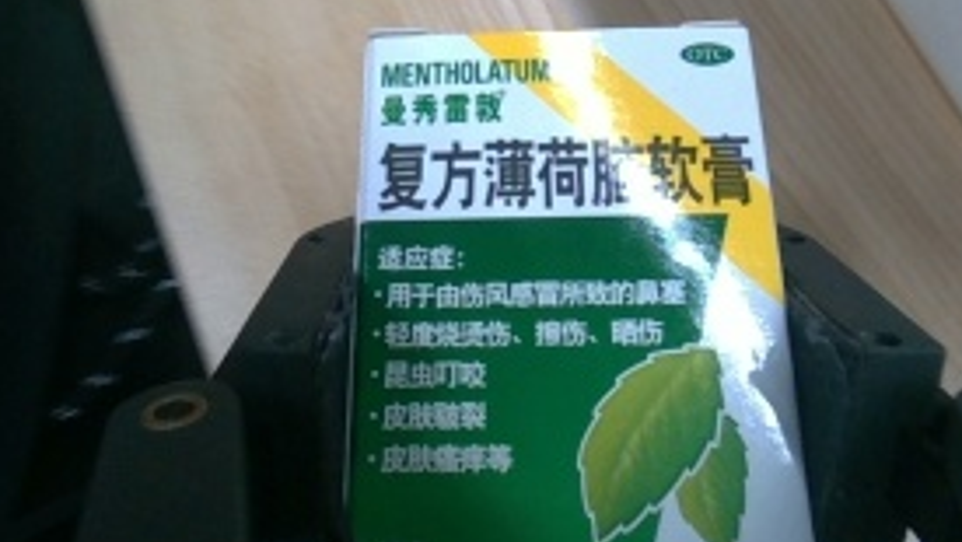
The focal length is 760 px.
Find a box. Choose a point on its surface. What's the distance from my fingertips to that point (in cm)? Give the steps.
Where the fingertips would meet: pixel (541, 288), depth ≈ 11.2 cm
Box: pixel (578, 456), depth ≈ 8.1 cm
Ahead = object depth - fingertip depth = 8.1 - 11.2 = -3.1 cm
Right of the fingertips ≈ 0.2 cm
Down from the fingertips ≈ 1.6 cm
Distance = √(ahead² + right² + down²) = √((-3.1)² + 0.2² + 1.6²) = 3.5 cm
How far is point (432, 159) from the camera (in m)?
0.093
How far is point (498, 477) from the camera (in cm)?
8.1
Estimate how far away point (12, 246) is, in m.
0.175
